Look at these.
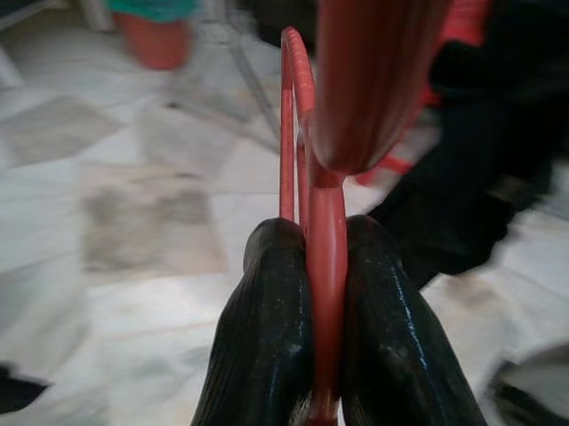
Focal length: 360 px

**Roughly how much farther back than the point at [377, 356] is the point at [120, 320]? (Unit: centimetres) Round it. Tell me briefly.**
74 cm.

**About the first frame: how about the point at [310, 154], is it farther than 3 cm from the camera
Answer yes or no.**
yes

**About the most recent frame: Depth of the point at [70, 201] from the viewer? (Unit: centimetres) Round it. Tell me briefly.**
Roughly 93 cm.

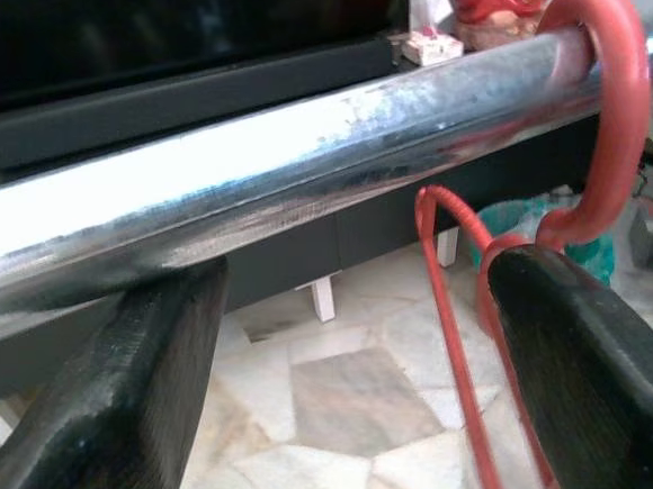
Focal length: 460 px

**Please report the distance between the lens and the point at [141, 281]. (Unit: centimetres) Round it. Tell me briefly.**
The point at [141, 281] sits about 8 cm away.

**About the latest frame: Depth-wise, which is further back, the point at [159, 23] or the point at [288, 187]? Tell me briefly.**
That's the point at [159, 23].

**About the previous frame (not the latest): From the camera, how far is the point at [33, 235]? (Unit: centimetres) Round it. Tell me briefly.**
It's 88 cm away.

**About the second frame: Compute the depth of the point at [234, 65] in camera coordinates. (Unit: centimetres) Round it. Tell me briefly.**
About 88 cm.

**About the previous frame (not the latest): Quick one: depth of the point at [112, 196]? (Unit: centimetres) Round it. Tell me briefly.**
It's roughly 94 cm from the lens.

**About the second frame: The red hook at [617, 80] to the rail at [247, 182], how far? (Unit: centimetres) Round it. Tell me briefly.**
Best guess: 7 cm.

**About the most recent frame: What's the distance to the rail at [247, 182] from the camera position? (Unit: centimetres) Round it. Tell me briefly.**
Its depth is about 7 cm.

